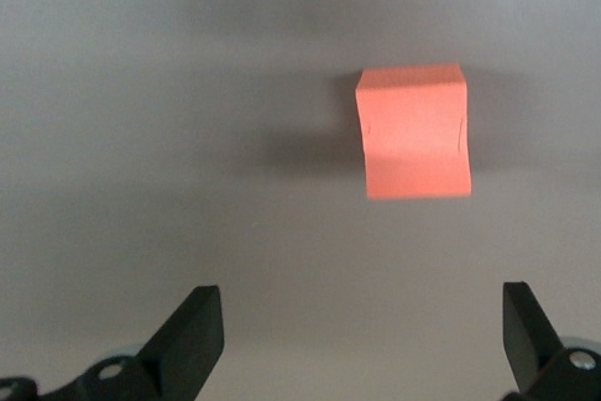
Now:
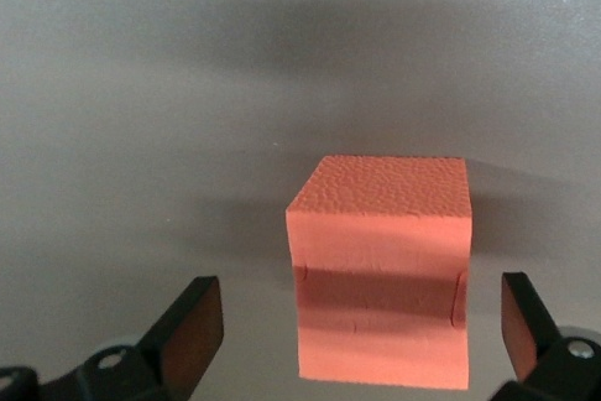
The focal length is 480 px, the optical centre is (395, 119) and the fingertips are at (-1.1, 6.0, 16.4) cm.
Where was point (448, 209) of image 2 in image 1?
[451, 80]
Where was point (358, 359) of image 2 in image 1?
[404, 184]
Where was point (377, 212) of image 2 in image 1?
[412, 89]
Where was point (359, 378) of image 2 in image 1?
[405, 192]
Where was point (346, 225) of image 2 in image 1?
[394, 98]
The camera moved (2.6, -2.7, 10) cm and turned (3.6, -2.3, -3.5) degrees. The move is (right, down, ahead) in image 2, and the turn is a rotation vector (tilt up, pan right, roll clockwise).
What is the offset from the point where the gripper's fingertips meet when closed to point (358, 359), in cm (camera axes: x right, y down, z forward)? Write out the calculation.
In image 1: (404, 184)
Lens distortion: small
Without the rotation = (404, 184) rotated by (-3.6, 2.3, 3.5) degrees = (419, 216)
Shift in y = 216 − 359 = -143 px
Pixels from centre = 216 − 119 = 97 px
Depth = (focal length × move down − pixels from centre × move ahead) ÷ shift = (480 × (-2.7) − 97 × 10) ÷ (-143) = (-1296 − 970) ÷ (-143) = -2266 ÷ (-143) = 15.8 cm
Right of the camera = (x − centre x) × depth ÷ focal length = (358 − 395) × 15.8 ÷ 480 = -1.2 cm
Down from the camera = (y − centre y) × depth ÷ focal length = (359 − 119) × 15.8 ÷ 480 = 7.9 cm
Offset = (right, down, depth) − fingertips = (-1.2, 7.9, 15.8) − (-1.1, 6.0, 16.4) = (-0.1, 1.9, -0.6) cm
If I closed now, would that point be between the fingertips? no
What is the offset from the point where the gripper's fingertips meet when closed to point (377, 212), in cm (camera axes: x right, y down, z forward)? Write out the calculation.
In image 1: (412, 89)
Lens distortion: small
Without the rotation = (412, 89) rotated by (-3.6, 2.3, 3.5) degrees = (432, 121)
Shift in y = 121 − 212 = -91 px
Pixels from centre = 121 − 119 = 2 px
Depth = (focal length × move down − pixels from centre × move ahead) ÷ shift = (480 × (-2.7) − 2 × 10) ÷ (-91) = (-1296 − 20) ÷ (-91) = -1316 ÷ (-91) = 14.5 cm
Right of the camera = (x − centre x) × depth ÷ focal length = (377 − 395) × 14.5 ÷ 480 = -0.5 cm
Down from the camera = (y − centre y) × depth ÷ focal length = (212 − 119) × 14.5 ÷ 480 = 2.8 cm
Offset = (right, down, depth) − fingertips = (-0.5, 2.8, 14.5) − (-1.1, 6.0, 16.4) = (0.6, -3.2, -1.9) cm
If I closed now, would that point be between the fingertips? no
